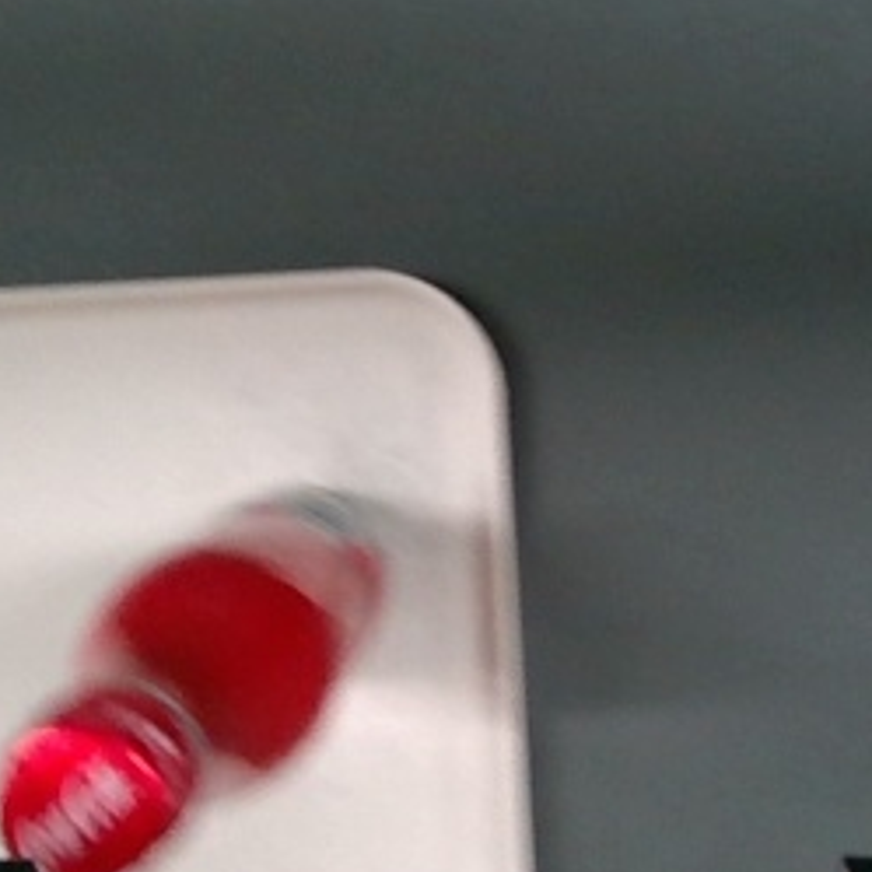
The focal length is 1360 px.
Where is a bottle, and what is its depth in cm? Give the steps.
Location: (218, 649)
Edges: (121, 589), (245, 772)
Size in pixels = √((245 − 121)² + (772 − 589)²) = 221 px
Real size ≈ 4.5 cm
Distance from the camera = focal length × real size / size in pixels = 1360 × 4.5 / 221 = 27.7 cm
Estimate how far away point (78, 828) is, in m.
0.222
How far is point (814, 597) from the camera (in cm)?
37.8
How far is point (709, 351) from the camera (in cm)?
37.2
